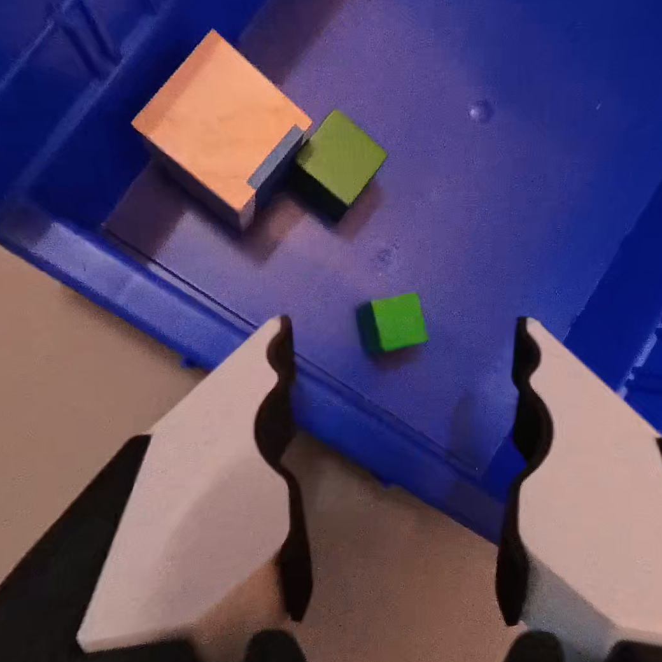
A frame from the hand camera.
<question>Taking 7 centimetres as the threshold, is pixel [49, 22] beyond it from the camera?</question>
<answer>yes</answer>
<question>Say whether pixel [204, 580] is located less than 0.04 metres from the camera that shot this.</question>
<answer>no</answer>
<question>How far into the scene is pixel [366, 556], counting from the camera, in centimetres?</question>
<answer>21.8 centimetres</answer>
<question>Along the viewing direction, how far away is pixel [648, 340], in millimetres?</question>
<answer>180 millimetres</answer>
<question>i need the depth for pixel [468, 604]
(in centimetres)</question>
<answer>22.4 centimetres</answer>
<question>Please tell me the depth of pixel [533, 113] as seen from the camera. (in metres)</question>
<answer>0.226 metres</answer>
